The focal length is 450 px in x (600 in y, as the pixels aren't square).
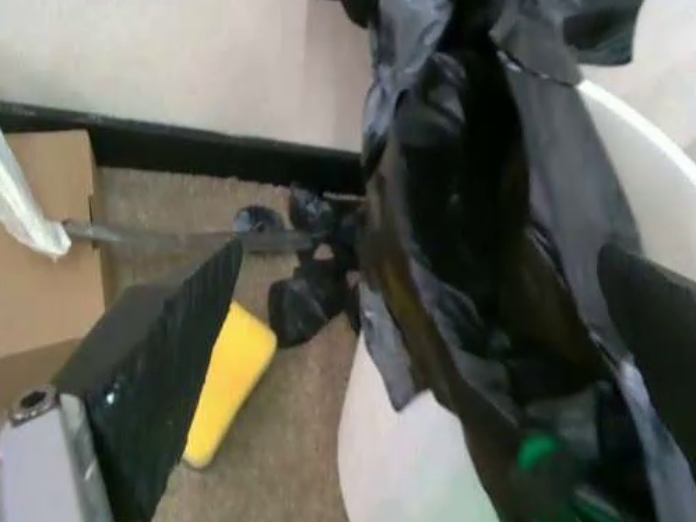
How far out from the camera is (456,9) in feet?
0.883

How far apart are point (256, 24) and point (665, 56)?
0.478m

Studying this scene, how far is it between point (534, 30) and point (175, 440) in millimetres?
212

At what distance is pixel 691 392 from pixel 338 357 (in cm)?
40.2

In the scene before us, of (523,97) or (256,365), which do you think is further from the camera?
(256,365)

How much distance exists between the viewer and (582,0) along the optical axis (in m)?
0.378

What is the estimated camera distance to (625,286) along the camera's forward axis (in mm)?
110

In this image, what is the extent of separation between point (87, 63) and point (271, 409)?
309mm

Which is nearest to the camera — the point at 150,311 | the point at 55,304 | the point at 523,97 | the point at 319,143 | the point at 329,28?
the point at 150,311

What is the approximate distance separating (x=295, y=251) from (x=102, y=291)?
0.199 metres

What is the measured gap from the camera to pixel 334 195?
0.583 metres

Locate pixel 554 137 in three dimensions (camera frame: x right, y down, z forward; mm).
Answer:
(95, -42, 200)

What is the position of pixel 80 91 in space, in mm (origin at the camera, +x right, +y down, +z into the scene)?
(-268, -128, 474)

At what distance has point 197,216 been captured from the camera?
1.710ft

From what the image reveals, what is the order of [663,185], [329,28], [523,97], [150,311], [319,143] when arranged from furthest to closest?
[319,143]
[329,28]
[663,185]
[523,97]
[150,311]

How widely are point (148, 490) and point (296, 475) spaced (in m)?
0.348

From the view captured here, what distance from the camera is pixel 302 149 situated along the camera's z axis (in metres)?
0.546

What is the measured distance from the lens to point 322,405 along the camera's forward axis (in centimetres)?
45.1

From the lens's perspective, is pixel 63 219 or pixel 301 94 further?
pixel 301 94

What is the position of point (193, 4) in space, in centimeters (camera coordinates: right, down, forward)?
(-14.3, -17.9, 43.2)

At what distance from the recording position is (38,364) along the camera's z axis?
1.218ft

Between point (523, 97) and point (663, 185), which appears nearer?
point (523, 97)

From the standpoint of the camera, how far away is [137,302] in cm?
9.3
